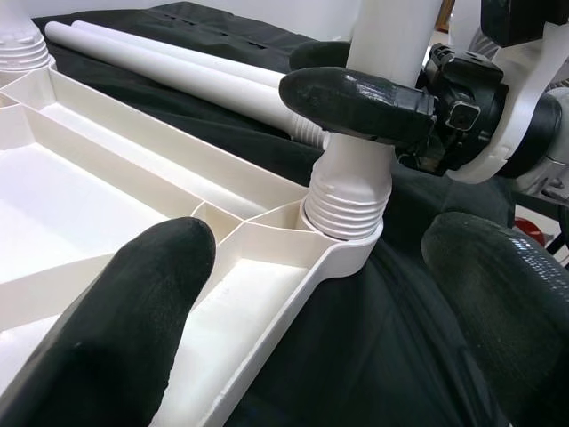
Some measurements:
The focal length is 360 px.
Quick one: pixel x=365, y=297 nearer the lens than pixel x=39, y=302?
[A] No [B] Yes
[A]
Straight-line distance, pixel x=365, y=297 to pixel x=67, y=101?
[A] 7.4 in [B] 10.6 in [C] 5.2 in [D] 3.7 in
[B]
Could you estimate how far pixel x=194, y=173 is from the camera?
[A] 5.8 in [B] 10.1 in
[B]
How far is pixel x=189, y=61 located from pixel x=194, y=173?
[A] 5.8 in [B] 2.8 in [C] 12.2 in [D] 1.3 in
[A]
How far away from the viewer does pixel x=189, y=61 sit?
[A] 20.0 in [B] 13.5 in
[B]
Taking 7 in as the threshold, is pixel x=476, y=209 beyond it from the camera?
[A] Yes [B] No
[A]
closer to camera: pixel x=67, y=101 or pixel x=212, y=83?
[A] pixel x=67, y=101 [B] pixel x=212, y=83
[A]
